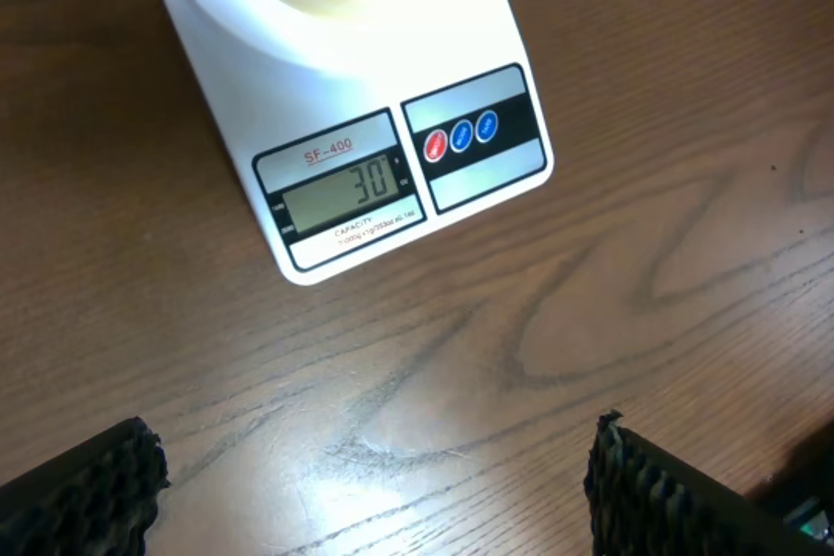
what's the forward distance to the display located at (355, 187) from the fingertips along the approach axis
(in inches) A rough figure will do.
6 in or so.

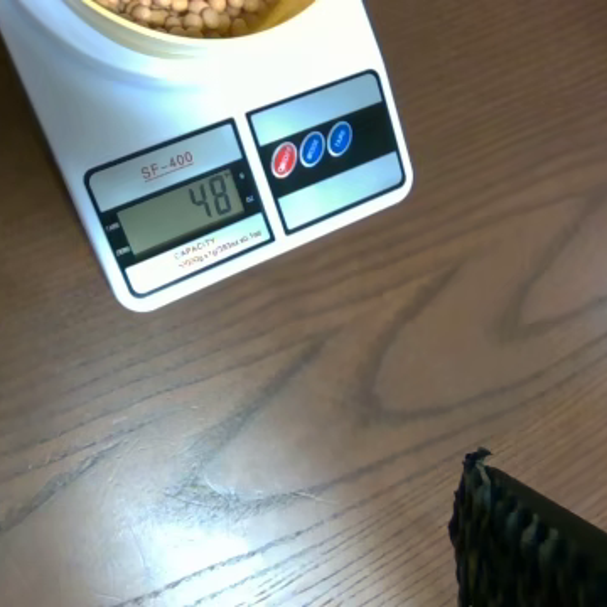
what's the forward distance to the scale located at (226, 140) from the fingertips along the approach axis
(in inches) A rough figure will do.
7 in or so.

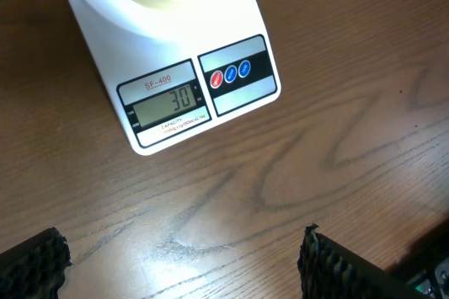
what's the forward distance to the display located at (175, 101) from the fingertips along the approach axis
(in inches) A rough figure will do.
6 in or so.

